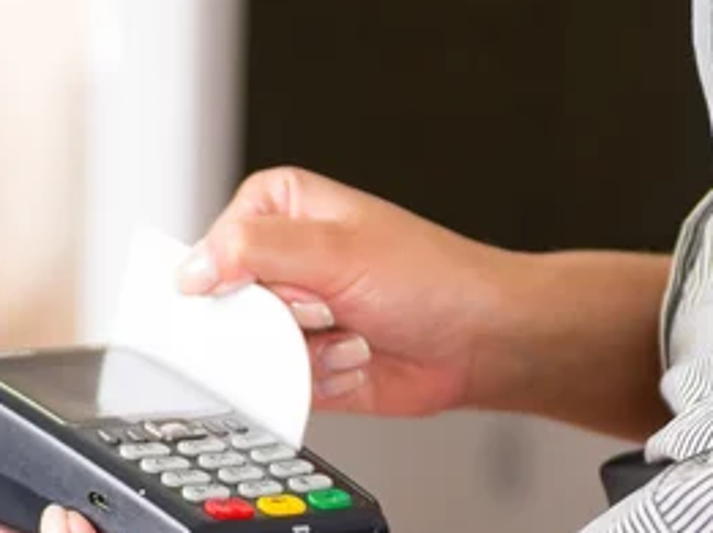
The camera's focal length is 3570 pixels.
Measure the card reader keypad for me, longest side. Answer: About 7.1cm.
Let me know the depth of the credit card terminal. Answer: About 95.8cm.
